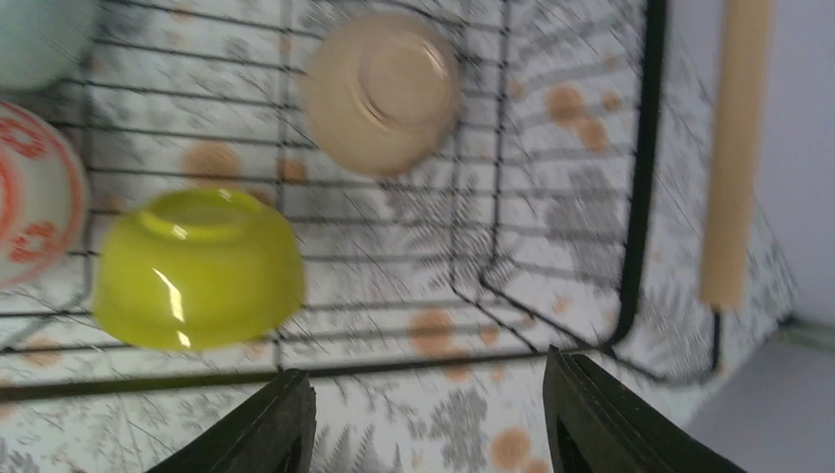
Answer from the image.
Prompt: offset fingertips→the pale mint bowl at pixel x=47, y=27, gripper frame, all three axes
Use inches. Reply in plain English.
Response: 8 inches left, 3 inches up and 7 inches forward in the gripper frame.

Prompt: What depth does the camera see the dish rack at pixel x=477, y=261 at, in inches? Reply in plain English.
Response: 15 inches.

Prompt: Would the gripper have to move left or right to meet the dish rack at pixel x=477, y=261? Reply in plain English.
Response: Right, judging by the image.

